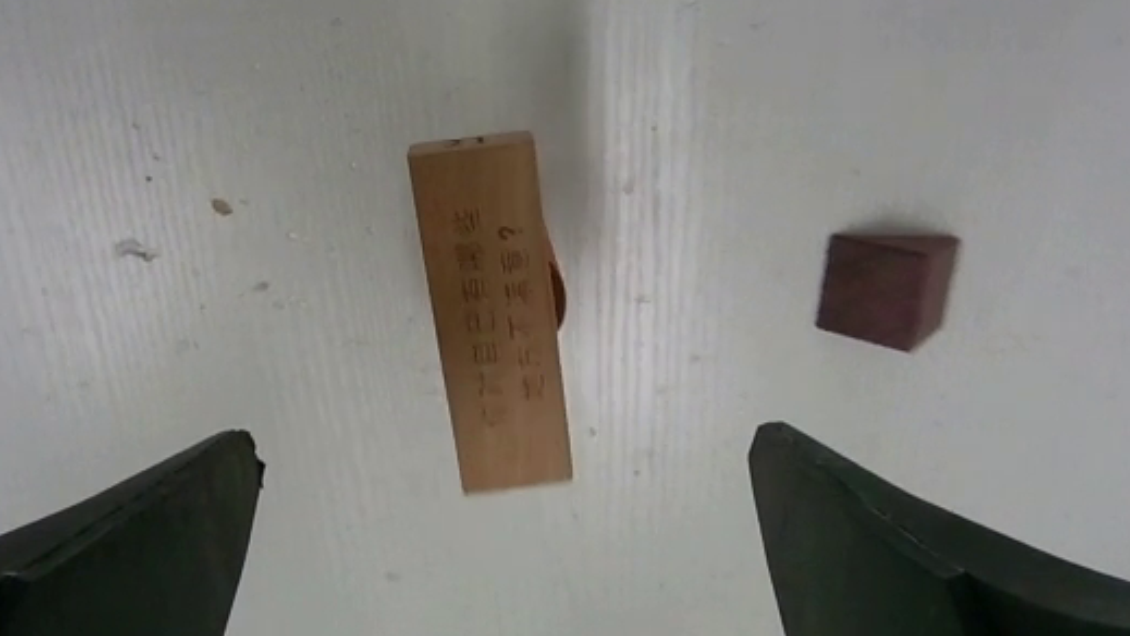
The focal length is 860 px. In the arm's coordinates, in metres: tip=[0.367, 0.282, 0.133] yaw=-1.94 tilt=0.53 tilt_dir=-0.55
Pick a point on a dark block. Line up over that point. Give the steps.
Dark block: at (885, 292)
Going straight down, the gripper lands at: (492, 380)
Gap right in the image ≈ 0.115 m
Gap up in the image ≈ -0.004 m
Image right, in the arm's axes = (cos(yaw), sin(yaw)) = (cos(-1.94), sin(-1.94)) = (-0.361, -0.933)
Image up, in the arm's axes = (-sin(yaw), cos(yaw)) = (0.933, -0.361)
Move = gap right × image right + gap up × image up = 0.115 × (-0.361, -0.933) + (-0.004) × (0.933, -0.361) = (-0.045, -0.106) m
Target = tip + move = (0.367, 0.282) + (-0.045, -0.106) = (0.322, 0.176) m
Distance to move = √((-0.045)² + (-0.106)²) = 0.115 m
Lined up before the move (within 0.02 m)? 0.115 ≥ 0.02, so no
